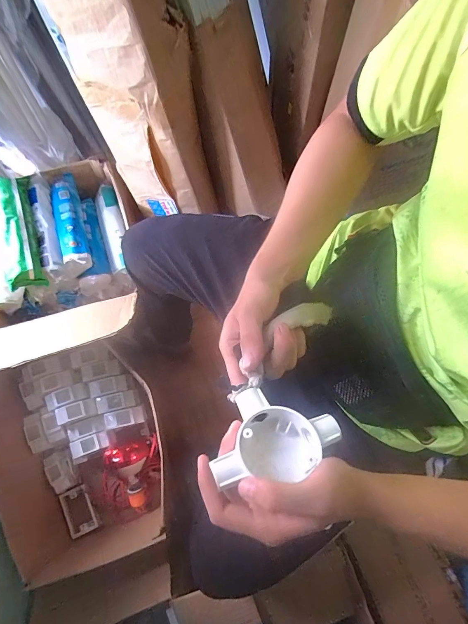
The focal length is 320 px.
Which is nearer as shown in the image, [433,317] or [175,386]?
[433,317]

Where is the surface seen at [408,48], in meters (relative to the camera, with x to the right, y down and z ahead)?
(0.143, -0.217, 0.311)

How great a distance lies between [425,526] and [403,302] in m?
0.209

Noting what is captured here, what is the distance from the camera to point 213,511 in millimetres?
220

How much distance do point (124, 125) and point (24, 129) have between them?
0.419 metres

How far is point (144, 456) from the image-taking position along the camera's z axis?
765 mm

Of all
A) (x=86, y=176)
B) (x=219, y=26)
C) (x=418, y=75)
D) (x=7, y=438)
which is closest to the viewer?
(x=418, y=75)

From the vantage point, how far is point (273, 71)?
0.818 metres

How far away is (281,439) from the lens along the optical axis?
0.903ft

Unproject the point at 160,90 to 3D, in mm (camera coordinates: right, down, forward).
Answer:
(-139, -390, 615)

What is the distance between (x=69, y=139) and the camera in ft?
3.410

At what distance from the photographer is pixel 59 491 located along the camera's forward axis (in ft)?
2.584

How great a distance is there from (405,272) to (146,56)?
54.4 cm

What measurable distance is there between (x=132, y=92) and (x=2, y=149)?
2.614ft

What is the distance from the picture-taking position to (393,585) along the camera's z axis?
2.080 feet

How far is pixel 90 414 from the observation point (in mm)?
794

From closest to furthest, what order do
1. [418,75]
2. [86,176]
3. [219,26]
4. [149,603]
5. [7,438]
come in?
[418,75], [149,603], [219,26], [7,438], [86,176]

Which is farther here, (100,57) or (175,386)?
(175,386)

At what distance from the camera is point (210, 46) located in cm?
67.6

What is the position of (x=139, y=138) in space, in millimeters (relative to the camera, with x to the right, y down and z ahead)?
(-207, -357, 709)

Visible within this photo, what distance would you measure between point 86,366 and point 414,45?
0.832m

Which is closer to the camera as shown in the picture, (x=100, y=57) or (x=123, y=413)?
(x=100, y=57)

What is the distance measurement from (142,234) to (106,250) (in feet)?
1.454
